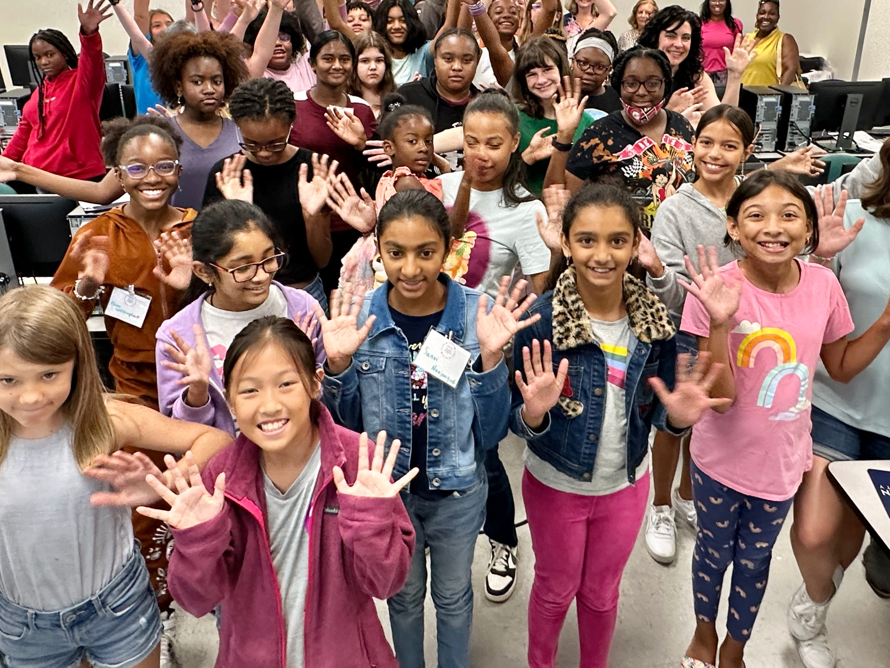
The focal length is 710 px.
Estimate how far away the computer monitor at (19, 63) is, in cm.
614.5
